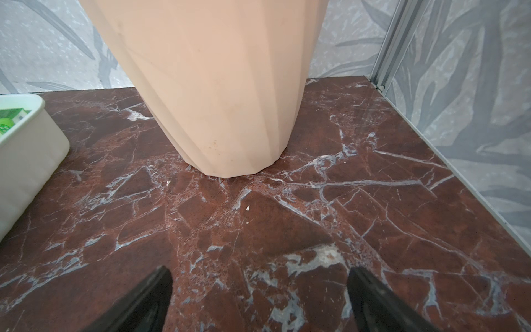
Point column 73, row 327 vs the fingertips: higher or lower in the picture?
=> lower
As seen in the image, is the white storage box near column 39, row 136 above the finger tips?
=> yes
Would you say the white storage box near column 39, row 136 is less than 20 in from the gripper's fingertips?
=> yes
